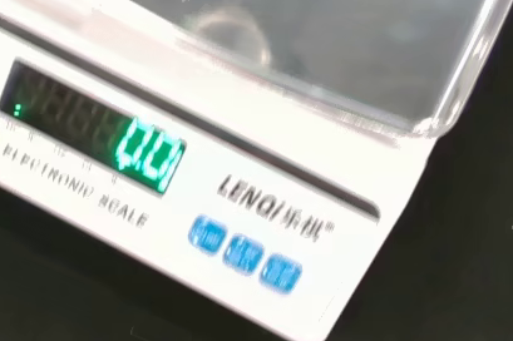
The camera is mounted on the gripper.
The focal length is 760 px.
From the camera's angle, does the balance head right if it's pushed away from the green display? yes
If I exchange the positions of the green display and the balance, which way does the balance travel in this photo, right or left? left
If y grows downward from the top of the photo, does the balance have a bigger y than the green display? no
